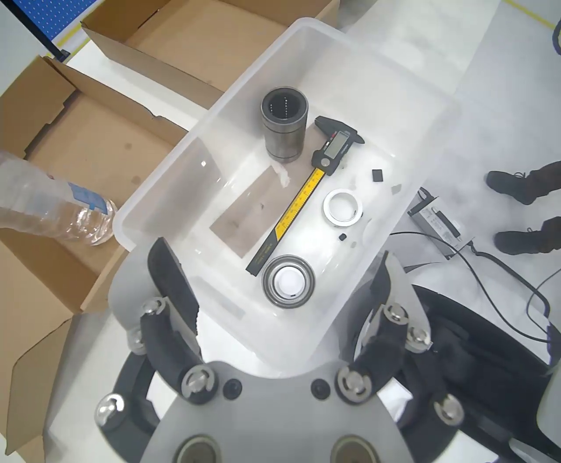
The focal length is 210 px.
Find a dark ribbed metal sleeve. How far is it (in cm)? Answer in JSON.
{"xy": [284, 125], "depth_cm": 21.4}
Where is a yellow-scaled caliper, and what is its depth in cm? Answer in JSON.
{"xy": [307, 193], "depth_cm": 26.8}
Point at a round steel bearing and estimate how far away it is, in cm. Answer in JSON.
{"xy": [287, 280], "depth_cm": 25.1}
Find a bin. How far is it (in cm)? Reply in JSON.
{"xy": [377, 62], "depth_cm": 20.2}
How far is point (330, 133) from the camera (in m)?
0.28
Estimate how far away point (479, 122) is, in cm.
104.7
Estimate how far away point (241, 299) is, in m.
0.25
